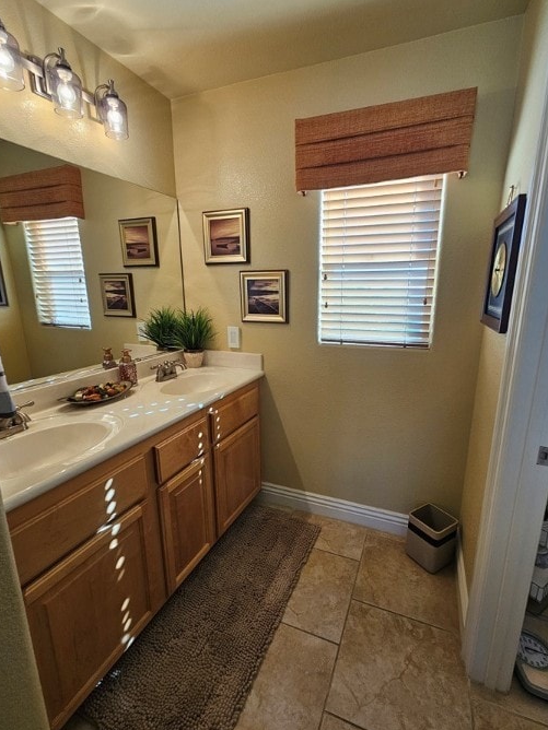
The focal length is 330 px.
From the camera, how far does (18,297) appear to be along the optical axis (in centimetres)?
138

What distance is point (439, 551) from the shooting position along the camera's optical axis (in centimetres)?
163

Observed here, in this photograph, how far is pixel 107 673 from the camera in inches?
49.1

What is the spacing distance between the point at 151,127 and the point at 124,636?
2423 millimetres

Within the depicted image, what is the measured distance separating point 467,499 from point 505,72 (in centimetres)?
190

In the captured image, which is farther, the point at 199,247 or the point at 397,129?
the point at 199,247

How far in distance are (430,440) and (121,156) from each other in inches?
87.3

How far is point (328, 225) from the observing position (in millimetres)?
1760

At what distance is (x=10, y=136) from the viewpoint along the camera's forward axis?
1291mm

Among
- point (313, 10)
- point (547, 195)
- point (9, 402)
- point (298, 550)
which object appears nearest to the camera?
point (9, 402)

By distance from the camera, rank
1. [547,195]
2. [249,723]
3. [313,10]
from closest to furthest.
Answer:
[547,195] → [249,723] → [313,10]

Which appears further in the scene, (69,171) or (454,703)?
(69,171)

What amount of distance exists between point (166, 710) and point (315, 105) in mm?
2605

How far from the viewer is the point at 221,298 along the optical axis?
211cm

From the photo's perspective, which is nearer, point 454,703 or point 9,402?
point 9,402

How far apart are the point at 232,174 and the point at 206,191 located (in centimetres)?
20

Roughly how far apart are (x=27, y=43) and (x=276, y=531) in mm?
2502

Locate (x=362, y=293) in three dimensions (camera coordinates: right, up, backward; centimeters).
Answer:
(48, 38, -176)

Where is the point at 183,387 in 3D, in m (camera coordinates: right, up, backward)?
(-0.51, -0.13, -1.91)

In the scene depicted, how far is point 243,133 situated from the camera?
1.85 m

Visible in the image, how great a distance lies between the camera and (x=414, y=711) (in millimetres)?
1116

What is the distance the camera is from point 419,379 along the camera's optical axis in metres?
1.72

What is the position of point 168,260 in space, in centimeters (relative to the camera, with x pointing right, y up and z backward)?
(-64, 64, -207)
